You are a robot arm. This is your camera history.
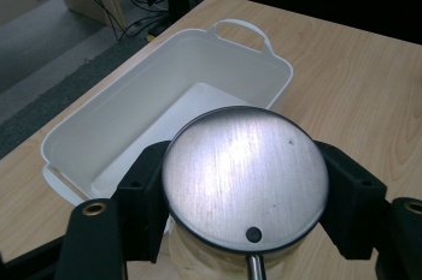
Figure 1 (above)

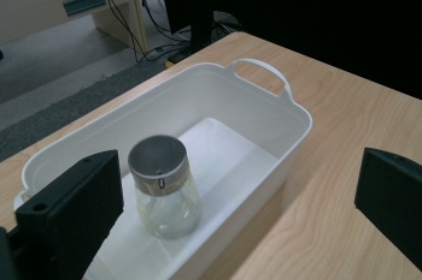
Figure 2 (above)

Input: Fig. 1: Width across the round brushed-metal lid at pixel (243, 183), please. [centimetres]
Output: 4.8 cm
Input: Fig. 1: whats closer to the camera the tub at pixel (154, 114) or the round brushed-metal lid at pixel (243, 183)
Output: The round brushed-metal lid
